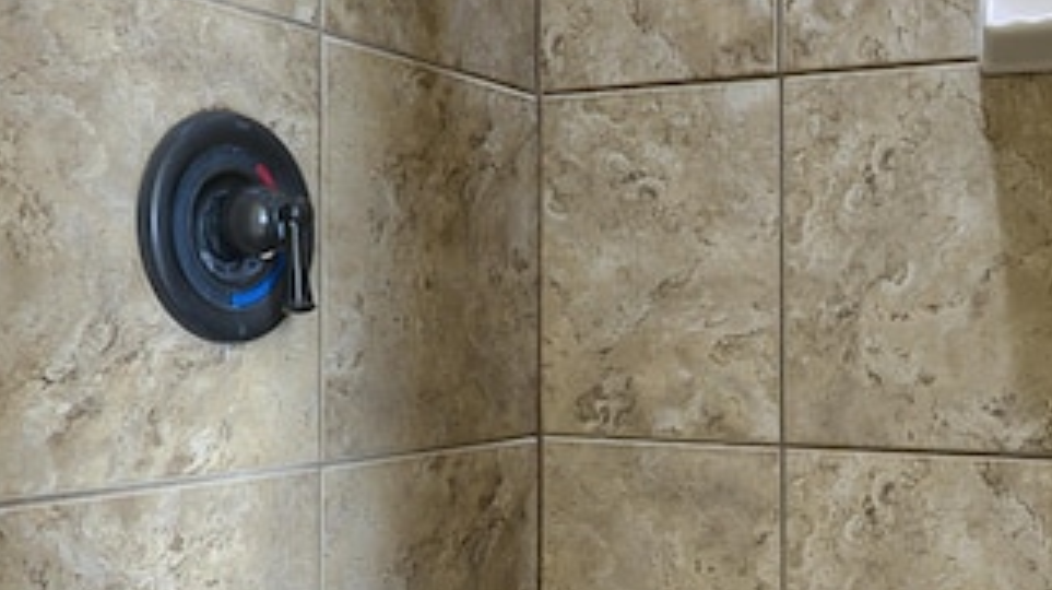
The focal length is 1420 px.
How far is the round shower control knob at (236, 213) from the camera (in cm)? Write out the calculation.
Opposite edges: (224, 110), (224, 346)
Real span ≈ 16.4 cm
Span in the image = 346 - 110 = 236 px
Depth = focal length * real span / span in the image = 1420 * 16.4 / 236 = 98.7 cm
